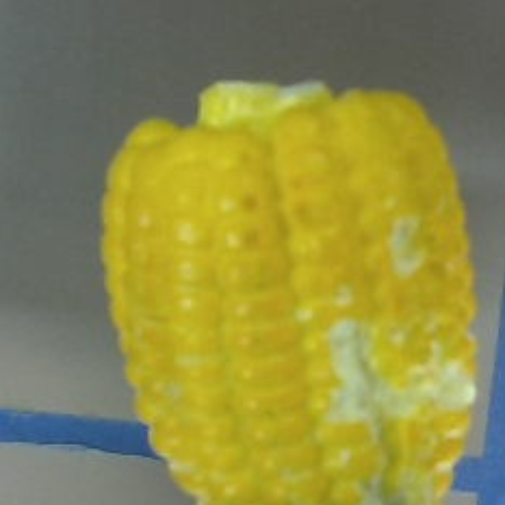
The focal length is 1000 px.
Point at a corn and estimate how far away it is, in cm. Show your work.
Pixel: (285, 243)
Endpoints: (140, 414), (474, 372)
Span in pixels = √((474 - 140)² + (414 - 372)²) = 337 px
Actual span ≈ 4.8 cm
Distance = focal length · actual span / span in pixels = 1000 · 4.8 / 337 = 14.2 cm
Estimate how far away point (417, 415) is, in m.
0.138
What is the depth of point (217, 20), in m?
0.246
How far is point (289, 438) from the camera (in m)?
0.135
